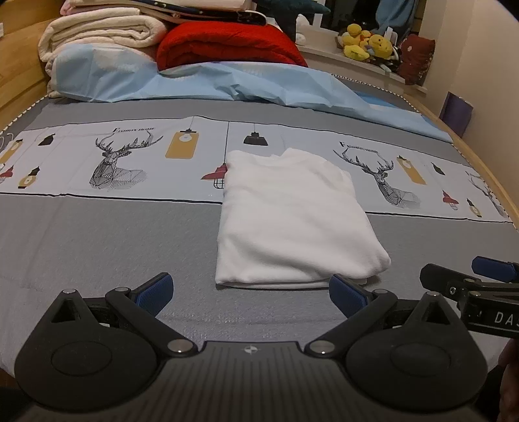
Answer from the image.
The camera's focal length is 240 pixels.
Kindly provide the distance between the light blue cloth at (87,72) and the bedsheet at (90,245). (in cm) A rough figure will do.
71 cm
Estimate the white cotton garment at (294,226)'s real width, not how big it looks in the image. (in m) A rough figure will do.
0.21 m
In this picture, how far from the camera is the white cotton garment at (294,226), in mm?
316 mm
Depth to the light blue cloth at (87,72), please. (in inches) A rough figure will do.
23 in
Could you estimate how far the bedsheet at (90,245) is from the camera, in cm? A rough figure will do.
31 cm
